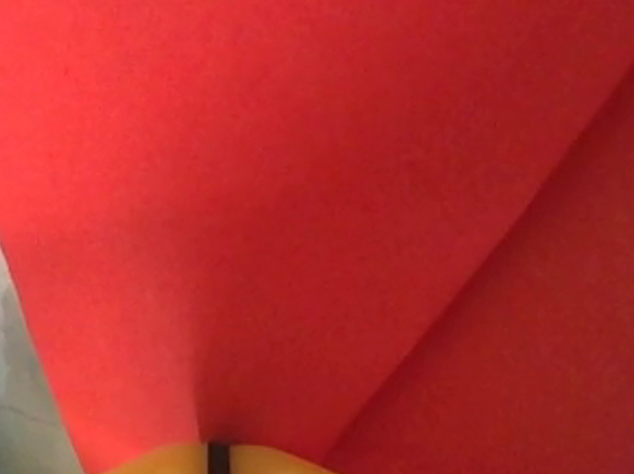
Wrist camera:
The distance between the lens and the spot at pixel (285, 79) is 71mm.
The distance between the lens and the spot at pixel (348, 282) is 77mm.
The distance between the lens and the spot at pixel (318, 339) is 82mm.
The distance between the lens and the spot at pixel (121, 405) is 101mm.
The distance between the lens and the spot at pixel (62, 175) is 90mm.
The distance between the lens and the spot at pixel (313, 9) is 67mm.
